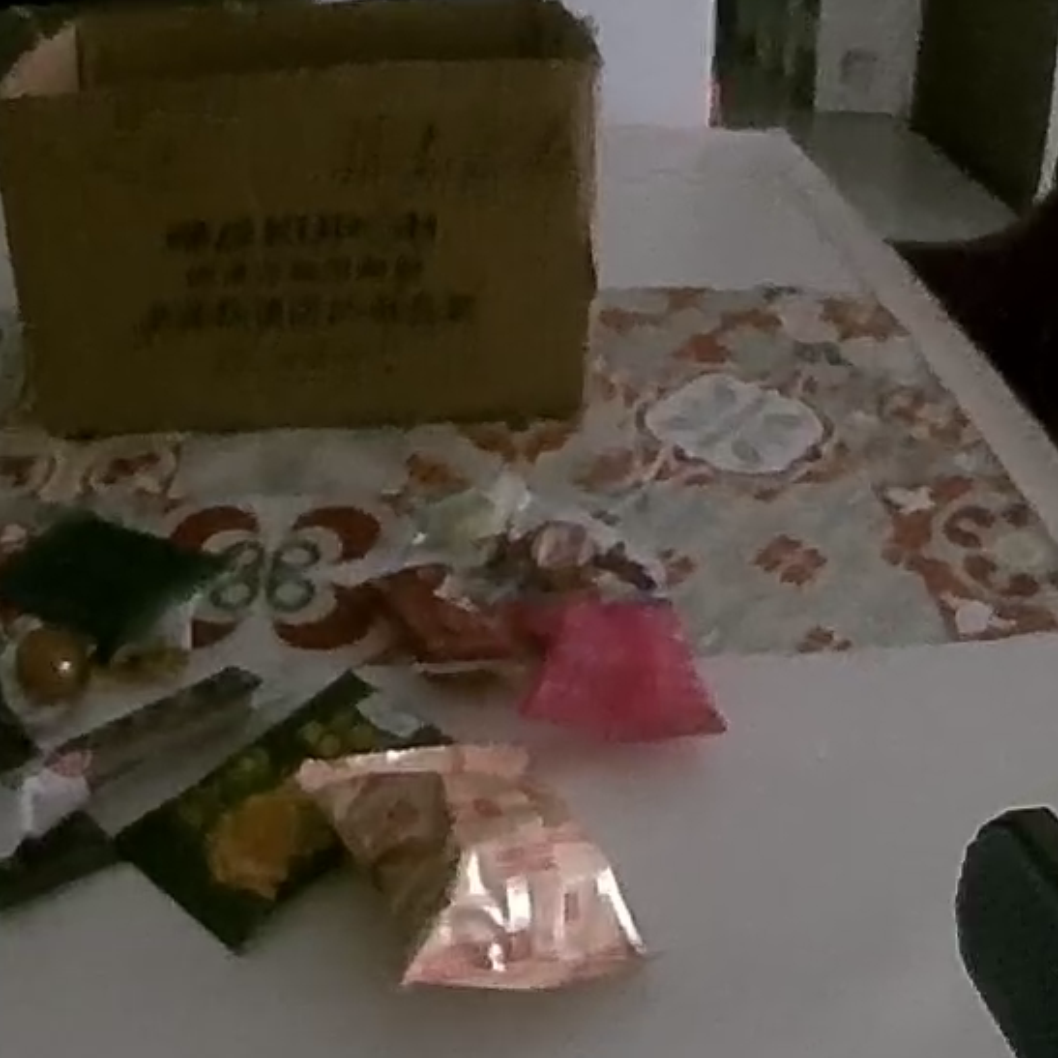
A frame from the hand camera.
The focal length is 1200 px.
**Imagine arms parked at each side of the frame. Which arm, right or left, would need to stretch less to reach the box at x=318, y=213?**
left

**Where would the box at x=318, y=213 land, bottom or top, once the image is given a quarter-turn clockwise?**
top

